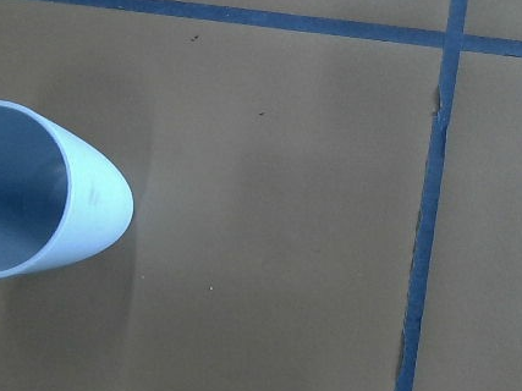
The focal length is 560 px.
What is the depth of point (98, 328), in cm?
34.7
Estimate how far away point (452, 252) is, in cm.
33.5
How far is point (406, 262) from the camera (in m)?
0.34
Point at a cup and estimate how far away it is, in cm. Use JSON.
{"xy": [14, 196], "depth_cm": 32.8}
